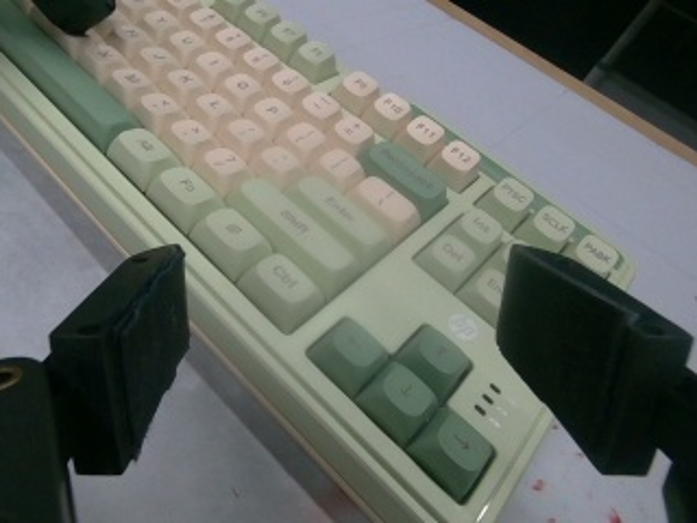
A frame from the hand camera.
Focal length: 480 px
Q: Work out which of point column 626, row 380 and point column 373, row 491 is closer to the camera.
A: point column 626, row 380
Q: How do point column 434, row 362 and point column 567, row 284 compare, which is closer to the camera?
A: point column 567, row 284
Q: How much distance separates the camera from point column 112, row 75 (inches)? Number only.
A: 6.9
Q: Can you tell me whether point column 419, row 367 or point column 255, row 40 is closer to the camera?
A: point column 419, row 367
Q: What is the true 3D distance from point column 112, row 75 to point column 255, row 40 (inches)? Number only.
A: 3.1
